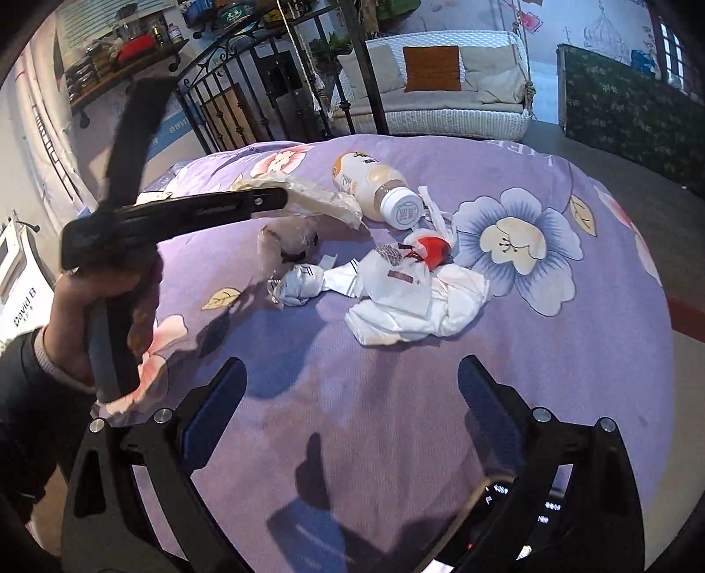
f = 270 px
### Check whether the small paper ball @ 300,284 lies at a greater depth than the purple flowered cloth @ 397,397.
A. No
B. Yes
B

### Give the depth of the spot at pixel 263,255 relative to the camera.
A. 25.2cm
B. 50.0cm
A

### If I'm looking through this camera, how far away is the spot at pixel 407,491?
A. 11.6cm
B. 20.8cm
A

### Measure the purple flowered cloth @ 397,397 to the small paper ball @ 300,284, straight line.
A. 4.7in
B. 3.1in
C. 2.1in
A

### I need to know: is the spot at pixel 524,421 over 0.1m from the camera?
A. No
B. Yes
A

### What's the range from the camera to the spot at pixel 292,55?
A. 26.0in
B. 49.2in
B

